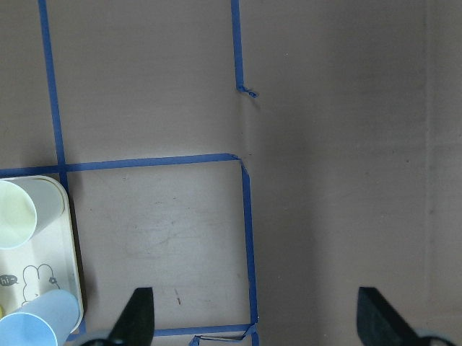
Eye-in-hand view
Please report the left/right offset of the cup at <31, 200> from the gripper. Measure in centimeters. left 23.4 centimeters
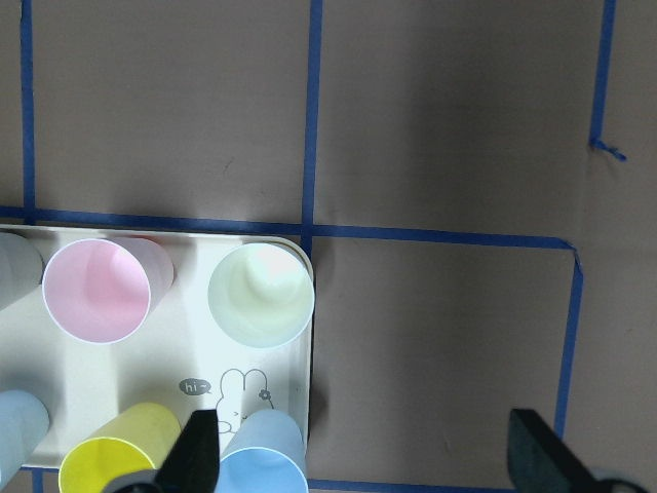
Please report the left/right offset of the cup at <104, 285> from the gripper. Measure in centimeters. left 20.2 centimeters
